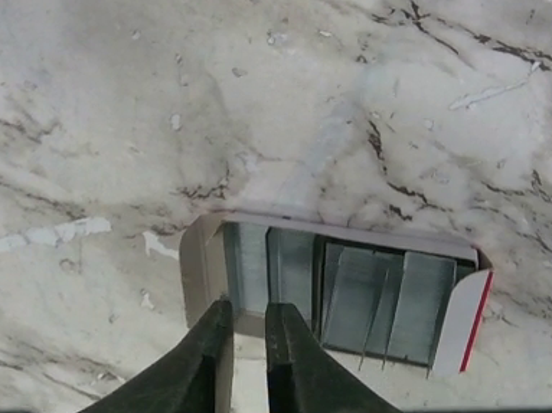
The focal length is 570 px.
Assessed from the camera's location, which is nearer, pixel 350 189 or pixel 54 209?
pixel 350 189

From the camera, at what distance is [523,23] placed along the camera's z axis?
117 millimetres

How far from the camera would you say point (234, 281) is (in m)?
0.165

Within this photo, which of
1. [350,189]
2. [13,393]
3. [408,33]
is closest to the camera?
[408,33]

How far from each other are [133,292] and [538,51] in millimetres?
141

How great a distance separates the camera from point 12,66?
6.18 inches

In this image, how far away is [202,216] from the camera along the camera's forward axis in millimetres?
160

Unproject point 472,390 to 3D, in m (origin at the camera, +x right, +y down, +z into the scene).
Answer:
(0.061, 0.057, 0.173)

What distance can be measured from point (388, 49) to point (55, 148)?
10.0cm

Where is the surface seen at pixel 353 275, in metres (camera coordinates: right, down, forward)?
(0.021, 0.019, 0.152)

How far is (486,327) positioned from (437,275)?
0.029m

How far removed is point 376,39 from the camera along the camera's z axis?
4.98 inches

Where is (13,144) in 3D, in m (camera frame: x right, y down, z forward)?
(-0.079, -0.019, 0.172)

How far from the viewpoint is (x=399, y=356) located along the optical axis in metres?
0.159

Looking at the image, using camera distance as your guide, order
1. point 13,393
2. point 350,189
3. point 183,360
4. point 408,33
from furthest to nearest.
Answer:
point 13,393
point 350,189
point 408,33
point 183,360

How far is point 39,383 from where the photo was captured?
24.0cm

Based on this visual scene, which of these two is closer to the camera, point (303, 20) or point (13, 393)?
point (303, 20)

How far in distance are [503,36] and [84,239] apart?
136 millimetres

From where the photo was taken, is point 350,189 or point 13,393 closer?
point 350,189

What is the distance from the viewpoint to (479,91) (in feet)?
0.413

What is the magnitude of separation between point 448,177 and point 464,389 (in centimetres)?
7.5

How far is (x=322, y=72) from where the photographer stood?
5.27 inches

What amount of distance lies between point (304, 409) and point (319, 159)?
80mm
